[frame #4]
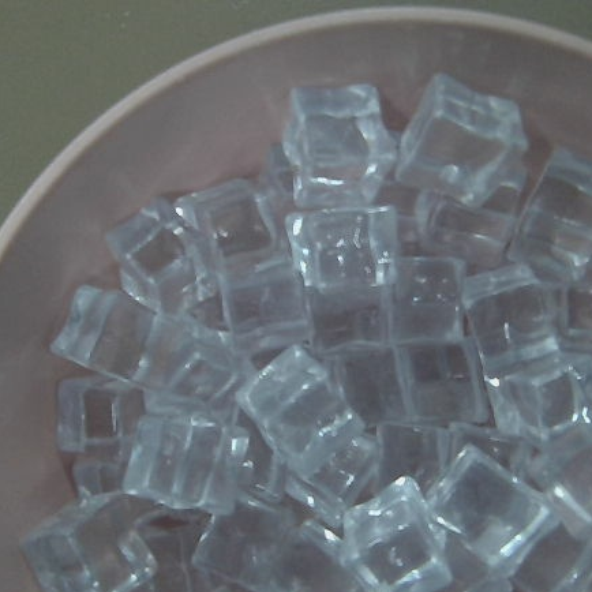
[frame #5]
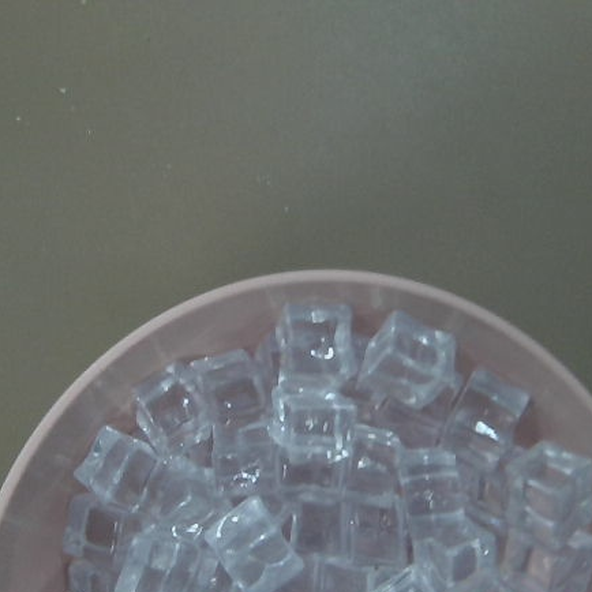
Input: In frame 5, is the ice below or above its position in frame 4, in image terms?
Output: below
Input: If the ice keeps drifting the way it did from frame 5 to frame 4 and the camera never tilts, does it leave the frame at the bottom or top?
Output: top
